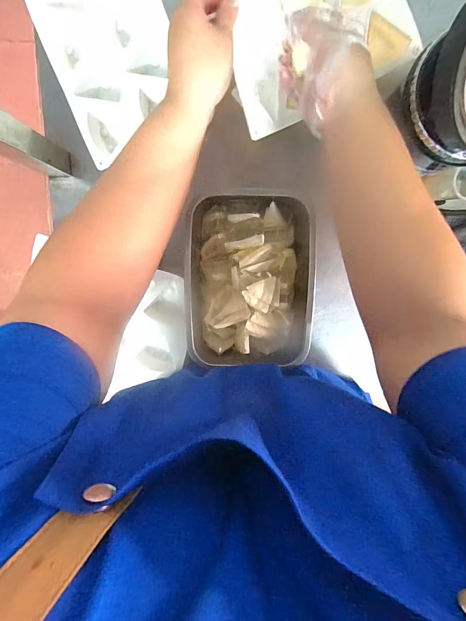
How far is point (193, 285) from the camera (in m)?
0.381
